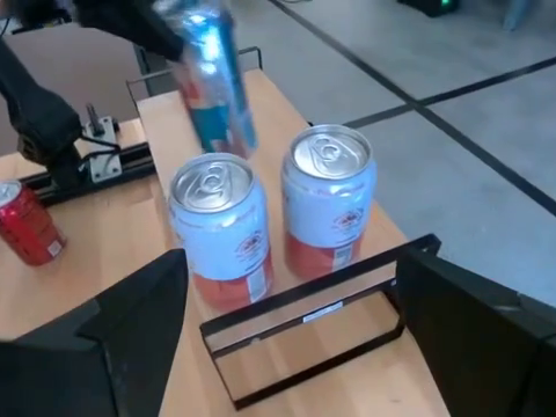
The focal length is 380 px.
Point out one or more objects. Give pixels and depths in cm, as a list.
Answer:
- can [211,70]: 27.0 cm
- black end rail [305,315]: 30.6 cm

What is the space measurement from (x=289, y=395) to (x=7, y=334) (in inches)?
14.21

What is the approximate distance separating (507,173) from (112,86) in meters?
1.879

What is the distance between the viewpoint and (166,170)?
43.2cm

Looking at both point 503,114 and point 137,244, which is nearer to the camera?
point 137,244

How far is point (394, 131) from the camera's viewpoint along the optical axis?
6.766 feet

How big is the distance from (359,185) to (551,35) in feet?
11.098

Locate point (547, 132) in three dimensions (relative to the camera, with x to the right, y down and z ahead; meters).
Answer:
(1.355, -0.383, 1.968)

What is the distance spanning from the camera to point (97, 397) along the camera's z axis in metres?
0.056

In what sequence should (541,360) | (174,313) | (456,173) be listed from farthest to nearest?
(456,173), (174,313), (541,360)

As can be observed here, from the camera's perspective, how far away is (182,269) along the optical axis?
0.315 feet

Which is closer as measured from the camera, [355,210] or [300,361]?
[355,210]

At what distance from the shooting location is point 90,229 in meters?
0.569

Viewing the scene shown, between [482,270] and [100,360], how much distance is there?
157.8 cm

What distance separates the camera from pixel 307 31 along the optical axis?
3.079m

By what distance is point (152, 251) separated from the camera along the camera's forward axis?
0.536 metres

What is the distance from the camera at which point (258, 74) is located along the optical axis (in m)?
0.575

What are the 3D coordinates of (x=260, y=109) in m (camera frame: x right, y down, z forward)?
(-0.025, -0.134, 0.509)
